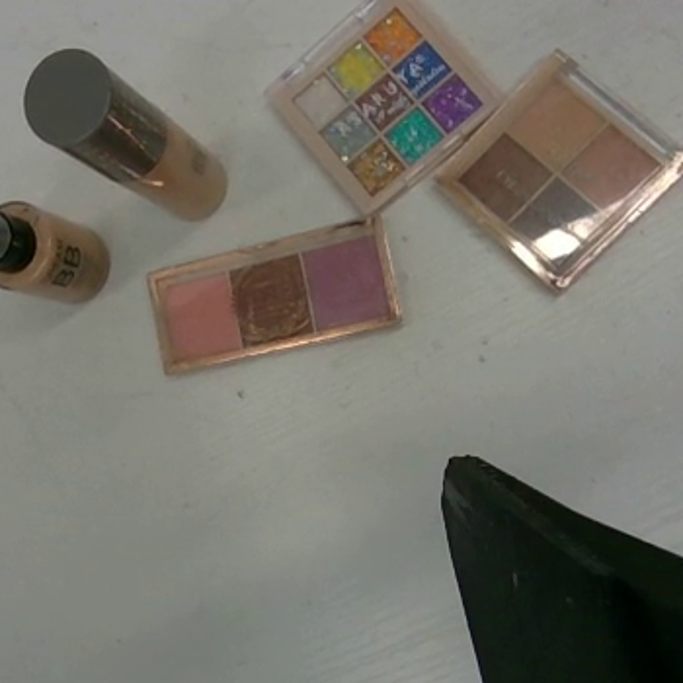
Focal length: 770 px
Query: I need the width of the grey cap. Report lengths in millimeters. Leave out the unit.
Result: 27
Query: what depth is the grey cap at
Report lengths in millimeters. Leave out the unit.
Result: 241
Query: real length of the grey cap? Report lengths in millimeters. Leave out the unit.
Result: 50
